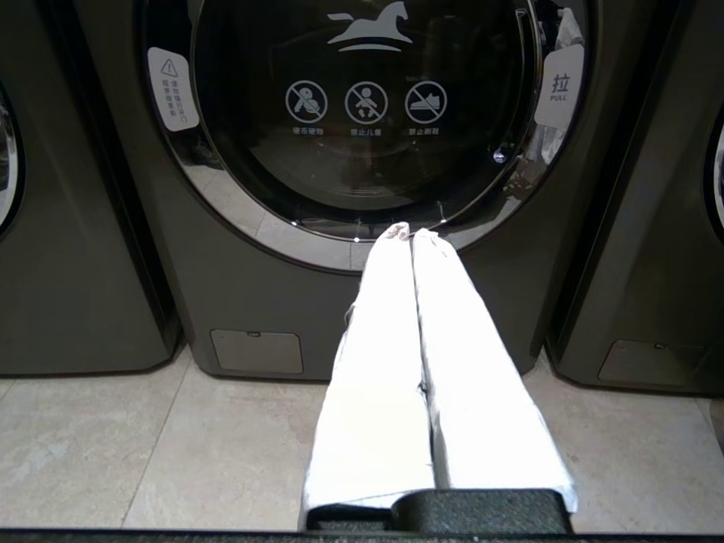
(1) How far is the surface at x=124, y=111 to the surface at x=559, y=157? Answer in a sentence.
Solution: In the real scene, the surface at x=124, y=111 and the surface at x=559, y=157 are separated by 57.6 cm, point to point.
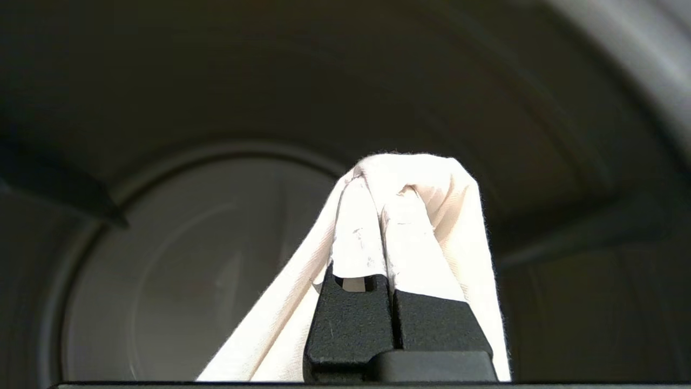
(2) How far is the surface at x=158, y=298 to the surface at x=100, y=283? Answer in a sentence.
Solution: In the real scene, the surface at x=158, y=298 and the surface at x=100, y=283 are separated by 9.9 cm, point to point.
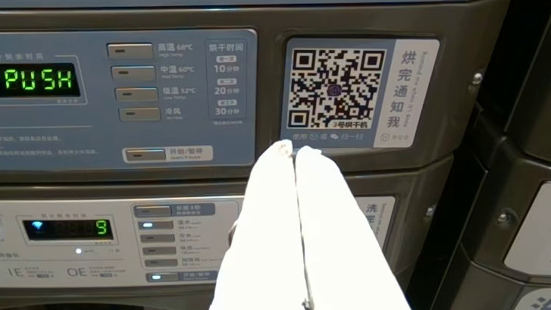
(3) How far is the surface at x=190, y=148 to the surface at x=142, y=203? Answer in a sentence.
Solution: In the real scene, the surface at x=190, y=148 and the surface at x=142, y=203 are separated by 6.7 cm, point to point.
